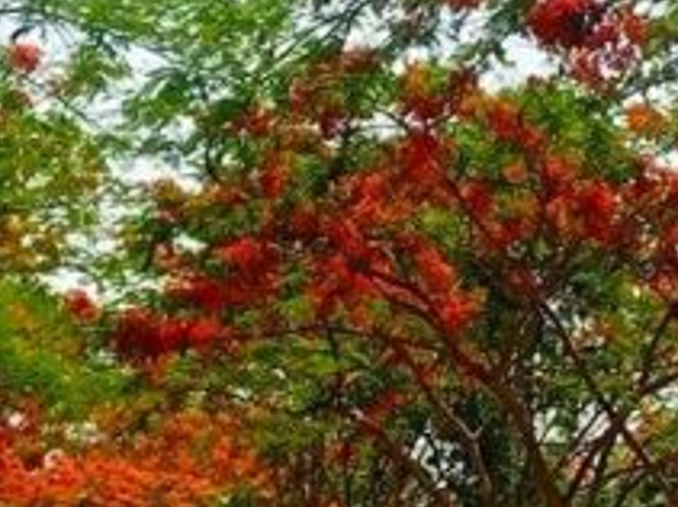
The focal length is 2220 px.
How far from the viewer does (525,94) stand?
71.3 ft

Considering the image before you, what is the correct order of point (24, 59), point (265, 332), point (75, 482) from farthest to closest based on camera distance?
1. point (75, 482)
2. point (265, 332)
3. point (24, 59)

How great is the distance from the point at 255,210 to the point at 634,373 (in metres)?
6.68

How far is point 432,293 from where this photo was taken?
24.4m

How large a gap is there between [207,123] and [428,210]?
22.9 feet

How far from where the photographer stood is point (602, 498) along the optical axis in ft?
118

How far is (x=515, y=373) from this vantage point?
27871 millimetres

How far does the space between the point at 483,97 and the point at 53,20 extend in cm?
675

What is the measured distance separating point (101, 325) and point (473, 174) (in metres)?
6.12

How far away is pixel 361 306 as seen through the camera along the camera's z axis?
26421 millimetres

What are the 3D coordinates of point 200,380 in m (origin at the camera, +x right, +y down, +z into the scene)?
(-1.97, 1.81, 31.79)

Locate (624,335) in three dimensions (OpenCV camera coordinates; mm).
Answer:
(3530, 1009, 27292)

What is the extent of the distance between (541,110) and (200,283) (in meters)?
4.12

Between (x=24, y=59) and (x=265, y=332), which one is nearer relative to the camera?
(x=24, y=59)

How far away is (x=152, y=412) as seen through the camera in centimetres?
3365

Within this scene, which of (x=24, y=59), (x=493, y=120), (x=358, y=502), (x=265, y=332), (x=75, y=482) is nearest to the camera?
(x=24, y=59)

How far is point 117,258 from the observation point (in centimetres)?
2572

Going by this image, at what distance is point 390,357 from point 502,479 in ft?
14.8

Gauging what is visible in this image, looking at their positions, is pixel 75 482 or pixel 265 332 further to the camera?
pixel 75 482

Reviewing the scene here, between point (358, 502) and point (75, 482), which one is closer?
point (358, 502)

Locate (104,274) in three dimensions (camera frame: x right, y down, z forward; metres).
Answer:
(-2.72, 0.25, 25.99)

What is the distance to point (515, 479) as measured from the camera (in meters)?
32.9

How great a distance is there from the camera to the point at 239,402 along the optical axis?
33837 millimetres
